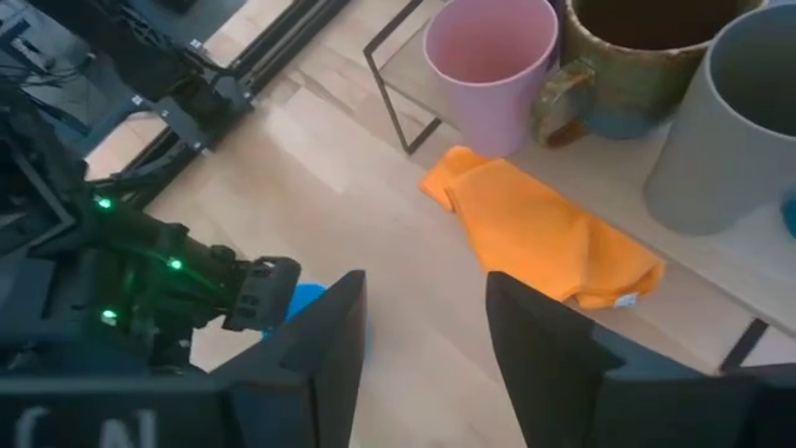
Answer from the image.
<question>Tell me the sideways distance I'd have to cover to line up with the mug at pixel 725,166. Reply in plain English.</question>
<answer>5.9 inches right.</answer>
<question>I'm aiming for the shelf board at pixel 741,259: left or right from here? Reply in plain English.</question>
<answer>I'm going with right.</answer>
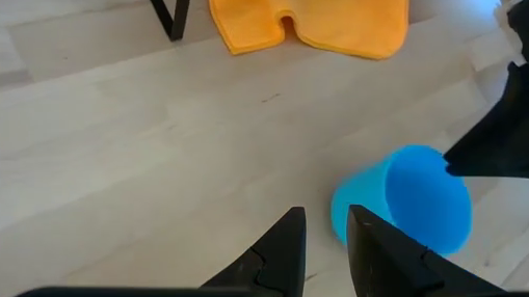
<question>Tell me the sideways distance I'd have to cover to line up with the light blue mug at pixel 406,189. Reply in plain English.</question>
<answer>3.8 inches right.</answer>
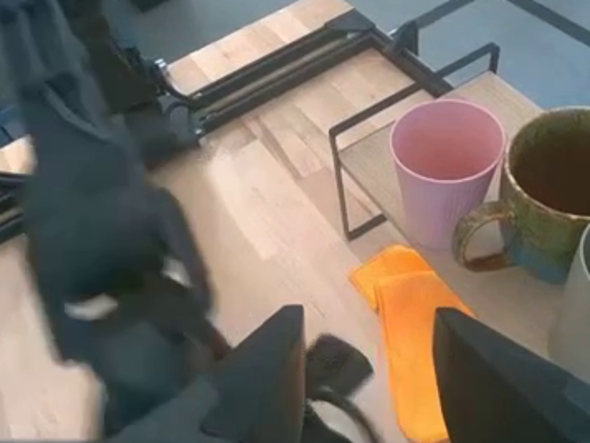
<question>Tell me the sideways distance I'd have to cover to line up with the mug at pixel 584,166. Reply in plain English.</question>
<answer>7.2 inches right.</answer>
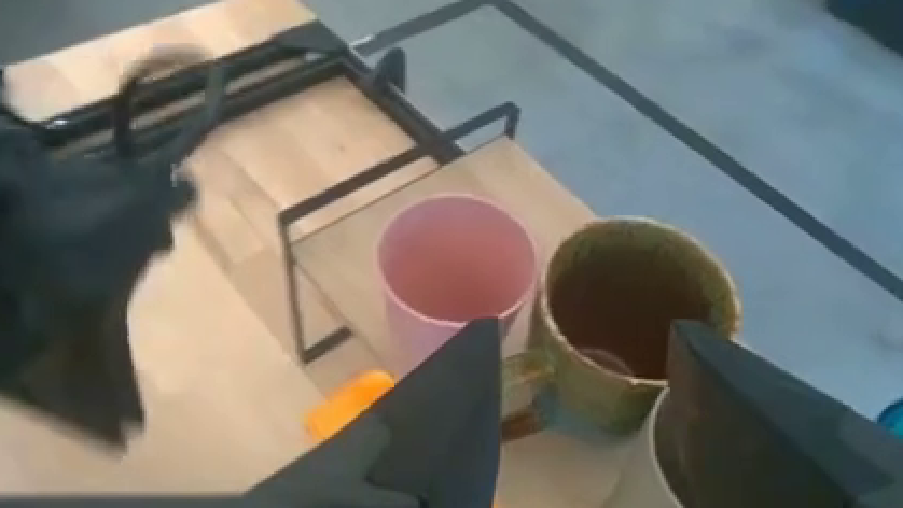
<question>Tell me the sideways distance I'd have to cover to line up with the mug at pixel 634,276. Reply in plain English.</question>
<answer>1.9 inches right.</answer>
